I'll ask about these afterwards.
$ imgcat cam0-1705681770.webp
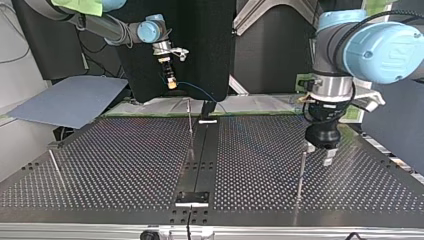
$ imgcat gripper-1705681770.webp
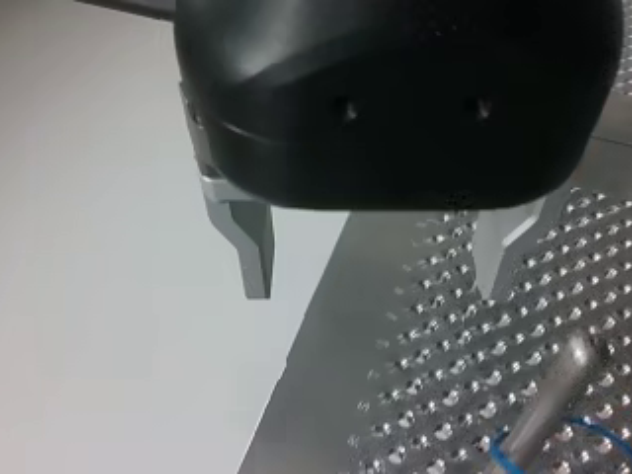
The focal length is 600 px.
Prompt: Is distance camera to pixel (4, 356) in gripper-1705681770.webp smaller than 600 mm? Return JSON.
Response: {"value": true}

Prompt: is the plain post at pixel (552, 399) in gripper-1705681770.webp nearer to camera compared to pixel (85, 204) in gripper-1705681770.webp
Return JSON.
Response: {"value": true}

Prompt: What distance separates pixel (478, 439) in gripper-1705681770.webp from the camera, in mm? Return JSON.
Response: {"value_mm": 306}

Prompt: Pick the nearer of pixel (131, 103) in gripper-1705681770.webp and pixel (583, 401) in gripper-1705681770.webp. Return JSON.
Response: {"value": "pixel (583, 401) in gripper-1705681770.webp"}

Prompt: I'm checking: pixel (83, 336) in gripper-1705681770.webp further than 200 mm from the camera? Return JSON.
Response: {"value": true}

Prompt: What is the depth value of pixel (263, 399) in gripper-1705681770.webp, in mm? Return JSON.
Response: {"value_mm": 326}

